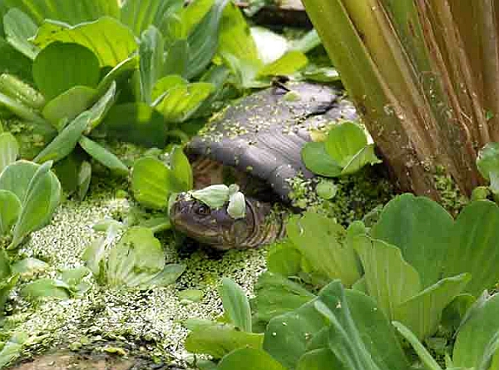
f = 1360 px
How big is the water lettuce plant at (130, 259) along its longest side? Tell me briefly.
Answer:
That's around 7.3 cm.
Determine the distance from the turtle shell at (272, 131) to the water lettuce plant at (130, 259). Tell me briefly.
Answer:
Roughly 17.8 cm.
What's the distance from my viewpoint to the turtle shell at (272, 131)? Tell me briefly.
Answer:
111.0 cm or so.
